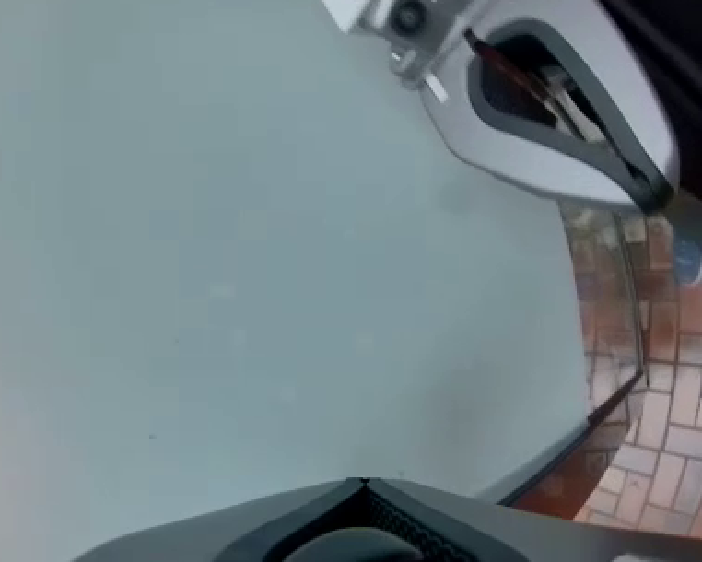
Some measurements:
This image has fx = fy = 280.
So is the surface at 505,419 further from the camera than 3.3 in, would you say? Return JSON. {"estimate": true}
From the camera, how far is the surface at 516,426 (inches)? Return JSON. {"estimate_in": 5.3}
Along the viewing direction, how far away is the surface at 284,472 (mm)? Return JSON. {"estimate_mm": 73}
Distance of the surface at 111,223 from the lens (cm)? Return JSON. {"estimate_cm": 7.2}
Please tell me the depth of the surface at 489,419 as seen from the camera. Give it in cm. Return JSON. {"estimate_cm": 12.3}
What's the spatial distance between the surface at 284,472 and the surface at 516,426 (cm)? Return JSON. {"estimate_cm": 13.8}
